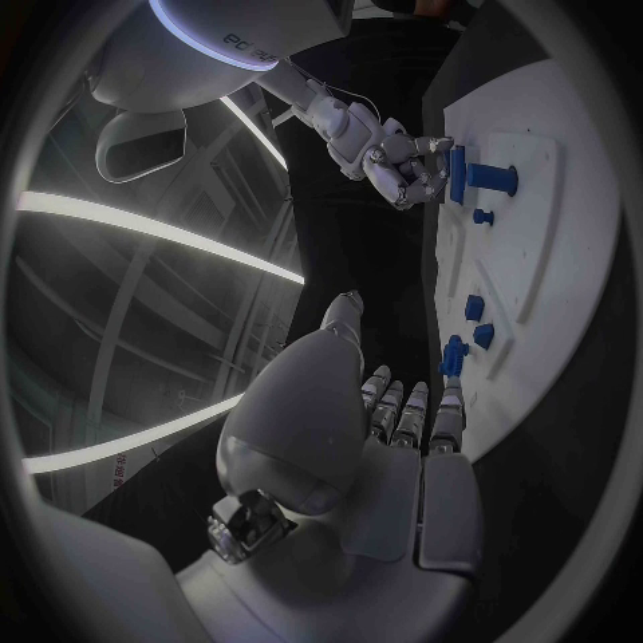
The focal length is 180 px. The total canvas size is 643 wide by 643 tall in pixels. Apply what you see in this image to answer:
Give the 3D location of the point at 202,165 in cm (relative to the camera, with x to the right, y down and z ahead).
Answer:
(-177.4, -186.6, 196.4)

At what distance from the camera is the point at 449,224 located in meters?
0.248

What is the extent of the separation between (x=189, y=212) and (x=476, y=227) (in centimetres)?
297.8

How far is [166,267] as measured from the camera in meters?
1.704

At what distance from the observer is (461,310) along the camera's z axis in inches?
9.00

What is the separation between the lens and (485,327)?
128 millimetres

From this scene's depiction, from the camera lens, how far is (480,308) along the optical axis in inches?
5.83

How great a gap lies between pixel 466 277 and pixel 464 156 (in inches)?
5.09

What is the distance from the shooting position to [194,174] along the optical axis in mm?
1900

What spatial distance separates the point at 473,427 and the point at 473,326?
9.9cm

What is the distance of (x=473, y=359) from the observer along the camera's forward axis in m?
0.176

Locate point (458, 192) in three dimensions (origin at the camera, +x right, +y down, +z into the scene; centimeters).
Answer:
(17.4, -13.4, 17.1)

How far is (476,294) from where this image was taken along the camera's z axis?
6.40 inches

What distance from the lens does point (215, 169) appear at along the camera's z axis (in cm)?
218.1

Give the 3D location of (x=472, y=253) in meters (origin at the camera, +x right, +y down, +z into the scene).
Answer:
(0.191, -0.071, 0.180)
